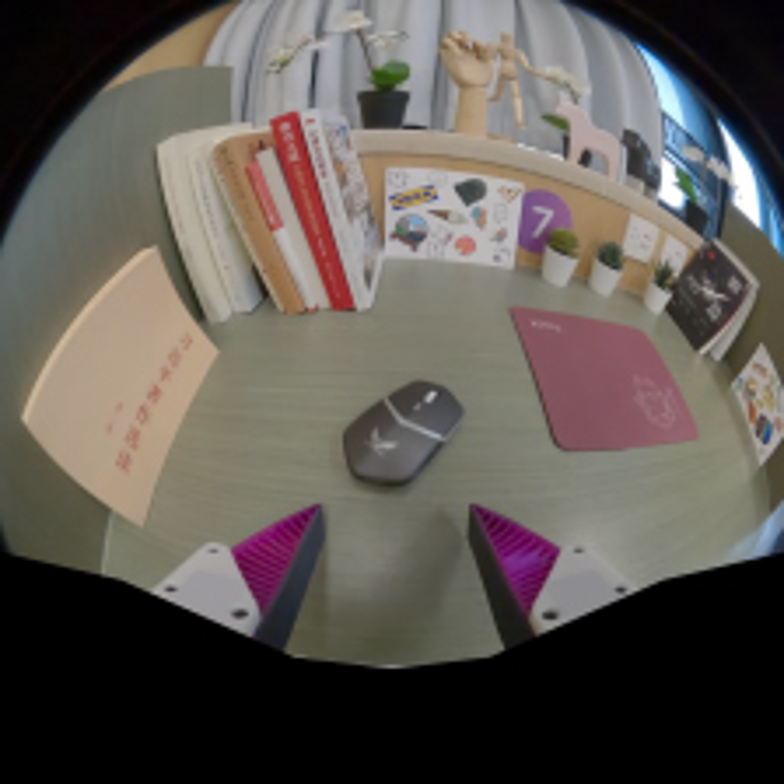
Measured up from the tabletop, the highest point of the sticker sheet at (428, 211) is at 139 mm.
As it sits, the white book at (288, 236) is 194 mm tall.
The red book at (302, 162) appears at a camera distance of 221 mm.
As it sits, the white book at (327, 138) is 214 mm tall.
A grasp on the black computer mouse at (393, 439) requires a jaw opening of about 58 mm.
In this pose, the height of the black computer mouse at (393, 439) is 28 mm.
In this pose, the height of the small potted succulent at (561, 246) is 86 mm.
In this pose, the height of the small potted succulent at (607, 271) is 92 mm.
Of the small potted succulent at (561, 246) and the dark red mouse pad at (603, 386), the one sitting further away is the small potted succulent.
